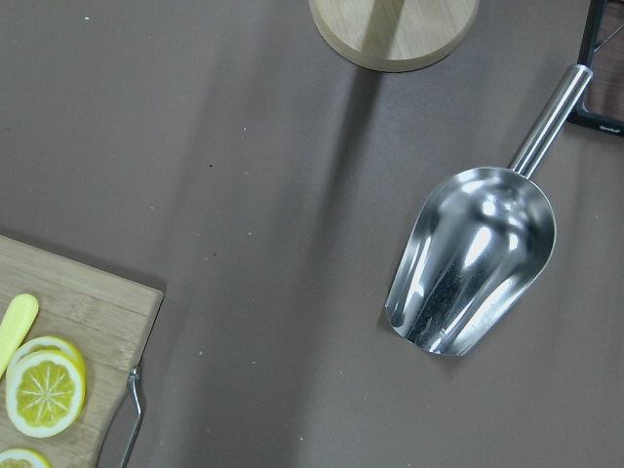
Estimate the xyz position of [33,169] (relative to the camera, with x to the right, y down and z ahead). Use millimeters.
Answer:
(-243, -55, 390)

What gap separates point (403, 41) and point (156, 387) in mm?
354

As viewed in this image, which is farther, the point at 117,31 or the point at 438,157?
the point at 117,31

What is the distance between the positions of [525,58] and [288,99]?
212mm

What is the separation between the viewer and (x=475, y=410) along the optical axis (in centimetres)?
35.1

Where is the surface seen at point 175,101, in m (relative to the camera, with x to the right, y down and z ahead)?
(-0.122, -0.115, 0.397)

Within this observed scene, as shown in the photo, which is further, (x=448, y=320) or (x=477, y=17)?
(x=477, y=17)

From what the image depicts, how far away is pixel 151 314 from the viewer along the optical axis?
35.4 centimetres

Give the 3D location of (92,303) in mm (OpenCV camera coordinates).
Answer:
(-174, 56, 354)

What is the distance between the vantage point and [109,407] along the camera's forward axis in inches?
13.47

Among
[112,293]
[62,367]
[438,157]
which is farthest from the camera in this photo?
[438,157]

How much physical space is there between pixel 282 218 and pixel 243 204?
1.40 inches

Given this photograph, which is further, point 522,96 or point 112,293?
point 522,96

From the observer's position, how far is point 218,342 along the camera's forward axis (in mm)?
364

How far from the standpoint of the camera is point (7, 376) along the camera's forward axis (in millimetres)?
334

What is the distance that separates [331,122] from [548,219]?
189mm

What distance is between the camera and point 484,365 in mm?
356

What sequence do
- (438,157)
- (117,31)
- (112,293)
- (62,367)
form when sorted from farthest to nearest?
(117,31) → (438,157) → (112,293) → (62,367)

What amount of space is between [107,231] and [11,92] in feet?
0.526

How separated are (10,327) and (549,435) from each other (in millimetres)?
424

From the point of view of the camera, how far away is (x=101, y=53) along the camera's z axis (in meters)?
0.406

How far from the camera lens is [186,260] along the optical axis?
375mm

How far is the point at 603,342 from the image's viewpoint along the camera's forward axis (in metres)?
0.357
